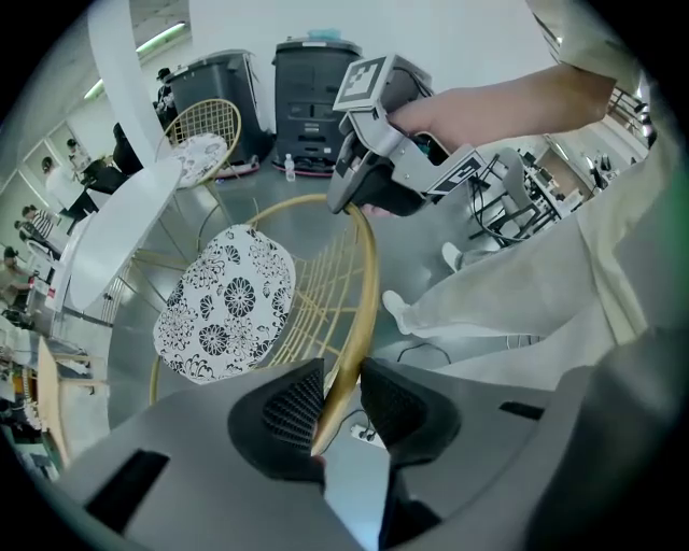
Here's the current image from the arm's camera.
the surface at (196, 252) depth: 36.7 in
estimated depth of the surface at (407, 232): 44.0 in
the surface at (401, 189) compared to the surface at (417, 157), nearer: the surface at (417, 157)
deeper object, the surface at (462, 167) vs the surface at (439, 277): the surface at (439, 277)
